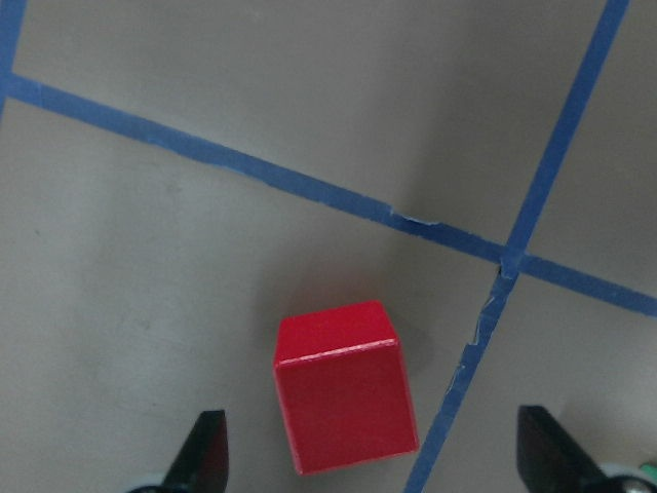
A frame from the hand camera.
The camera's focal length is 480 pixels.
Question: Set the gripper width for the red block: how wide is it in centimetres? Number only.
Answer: 4.8

